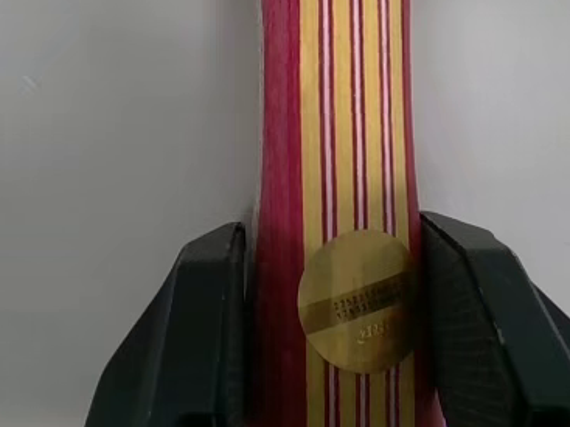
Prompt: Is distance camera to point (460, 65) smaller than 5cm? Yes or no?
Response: no

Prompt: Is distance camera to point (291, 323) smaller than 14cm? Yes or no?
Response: yes

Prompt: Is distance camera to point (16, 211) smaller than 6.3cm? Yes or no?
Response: no

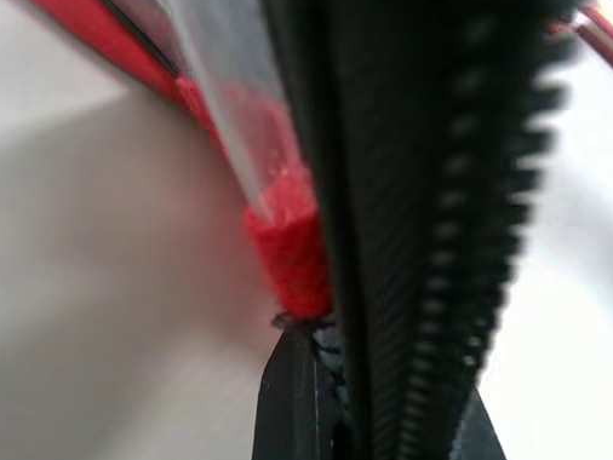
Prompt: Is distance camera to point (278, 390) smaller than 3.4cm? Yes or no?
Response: no

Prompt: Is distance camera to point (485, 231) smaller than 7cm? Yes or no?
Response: yes

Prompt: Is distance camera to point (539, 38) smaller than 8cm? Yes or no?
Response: yes

